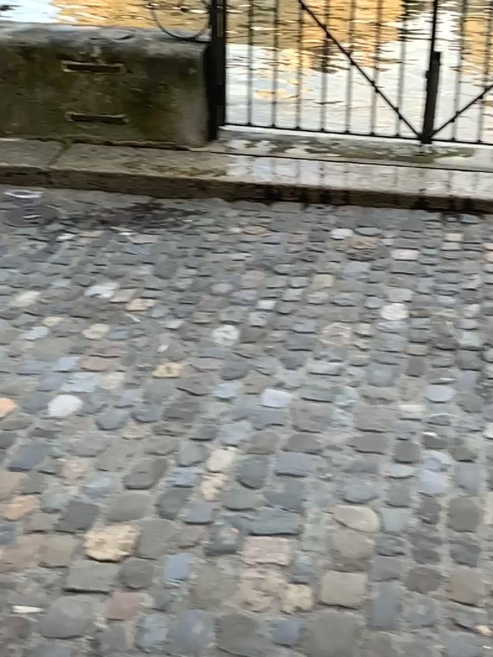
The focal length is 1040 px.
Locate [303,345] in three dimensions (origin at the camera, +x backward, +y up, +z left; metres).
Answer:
(-3.19, -0.05, -0.17)

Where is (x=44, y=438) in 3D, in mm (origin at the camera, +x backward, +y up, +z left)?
(-2732, -278, 516)

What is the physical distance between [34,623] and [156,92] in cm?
307

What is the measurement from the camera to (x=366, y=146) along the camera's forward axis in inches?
186

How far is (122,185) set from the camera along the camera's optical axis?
14.9 feet

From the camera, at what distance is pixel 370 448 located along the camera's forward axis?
267cm

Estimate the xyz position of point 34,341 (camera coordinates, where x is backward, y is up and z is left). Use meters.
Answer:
(-3.24, -0.04, 0.65)

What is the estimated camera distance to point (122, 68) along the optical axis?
471cm

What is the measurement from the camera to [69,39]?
4.71m

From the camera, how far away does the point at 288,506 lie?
96.5 inches

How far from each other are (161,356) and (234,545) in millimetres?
941

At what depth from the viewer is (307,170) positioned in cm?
456

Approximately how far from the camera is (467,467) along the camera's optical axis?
258 centimetres

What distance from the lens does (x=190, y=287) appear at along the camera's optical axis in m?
3.60

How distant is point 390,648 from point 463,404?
3.16 feet
